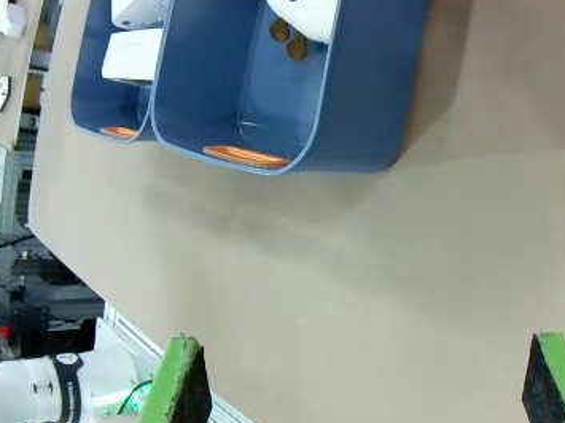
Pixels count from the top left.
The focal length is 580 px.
> Distance, point (x=128, y=177) to point (x=32, y=5) in meters? Reply in plain English.
That's roughly 1.300 m.
> how far point (x=376, y=108) from point (x=559, y=231)
(Unit: meters) Reply in plain English.
Just about 0.136 m.
> Tell me the distance between point (x=546, y=188) and point (x=363, y=110). (Unit: meters) Reply in plain English.
roughly 0.121 m
> distance from camera to point (x=376, y=108) in meters? Reply in plain English.
Roughly 0.355 m from the viewpoint.
> Do you think point (x=32, y=5) or point (x=559, y=231) is closer to the camera? Reply in plain English.
The nearer one is point (x=559, y=231).
> Compared with point (x=546, y=188), is point (x=346, y=269) farther from the camera? Yes or no?
yes
> Let me know whether point (x=128, y=177) is farther from the camera than 0.3 m. Yes or no?
yes
